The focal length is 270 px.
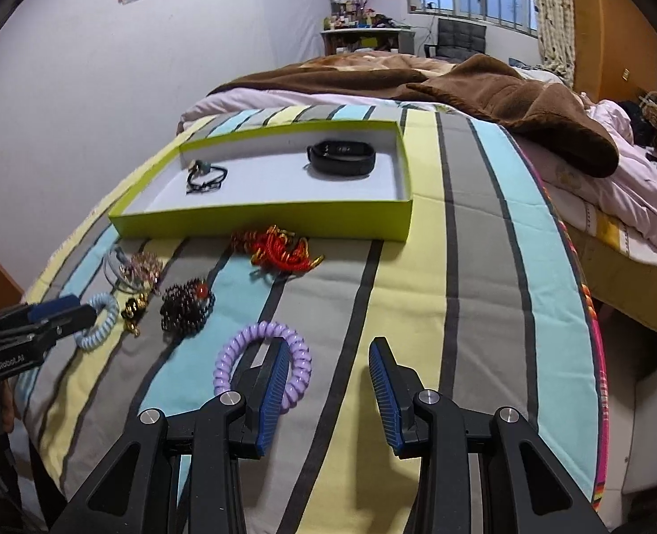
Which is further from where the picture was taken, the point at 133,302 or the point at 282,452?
the point at 133,302

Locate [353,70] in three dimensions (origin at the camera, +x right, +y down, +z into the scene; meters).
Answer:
(0.083, -0.645, 0.726)

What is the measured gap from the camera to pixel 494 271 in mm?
154

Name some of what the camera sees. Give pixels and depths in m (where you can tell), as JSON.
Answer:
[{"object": "light blue coil tie", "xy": [97, 321]}, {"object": "black cord bracelet", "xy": [206, 179]}, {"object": "black band", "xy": [341, 157]}, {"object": "purple coil tie", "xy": [303, 361]}, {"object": "lime-green tray", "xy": [262, 221], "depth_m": 0.183}]

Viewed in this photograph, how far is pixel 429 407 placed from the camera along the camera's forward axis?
0.231ft

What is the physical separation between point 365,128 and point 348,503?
30.4 cm

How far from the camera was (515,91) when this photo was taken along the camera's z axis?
1.351ft

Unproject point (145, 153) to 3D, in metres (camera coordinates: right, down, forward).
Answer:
(-0.910, -0.580, 1.065)

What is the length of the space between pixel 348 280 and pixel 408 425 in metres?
0.104

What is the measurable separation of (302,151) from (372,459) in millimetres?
287

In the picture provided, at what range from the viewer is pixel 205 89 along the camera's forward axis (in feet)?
3.938

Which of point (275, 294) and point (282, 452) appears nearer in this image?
point (282, 452)

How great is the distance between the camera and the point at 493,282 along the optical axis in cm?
15.0

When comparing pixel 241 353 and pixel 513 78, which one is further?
pixel 513 78

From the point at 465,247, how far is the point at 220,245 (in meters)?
0.179

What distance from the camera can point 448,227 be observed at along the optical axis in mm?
186

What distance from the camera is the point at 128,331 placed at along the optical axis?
0.503 feet

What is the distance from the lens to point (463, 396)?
10.9cm
